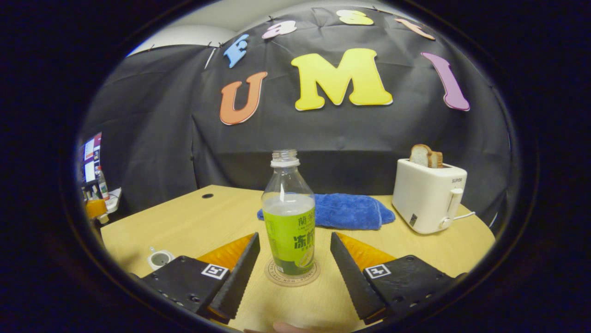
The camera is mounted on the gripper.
### Sweeping your eyes across the image from left to right, which do you reach first, the bottle at pixel x=288, y=195 or the white toaster?
The bottle

### In which direction, rightward or leftward from the camera, would a sideways sweep of the white toaster bring it into contact with the bottle at pixel x=288, y=195?
Leftward

### Would a depth camera at this viewpoint give the white toaster a greater depth reading than the bottle at pixel x=288, y=195?
Yes

### Imagine walking toward the camera from a point far beyond both objects along its line of sight. Which would you reach second, the white toaster or the bottle at pixel x=288, y=195?
The bottle

